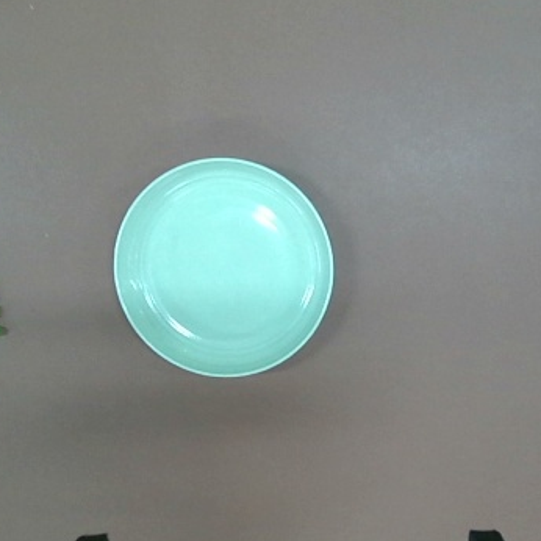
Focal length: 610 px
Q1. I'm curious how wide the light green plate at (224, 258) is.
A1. roughly 19.6 cm

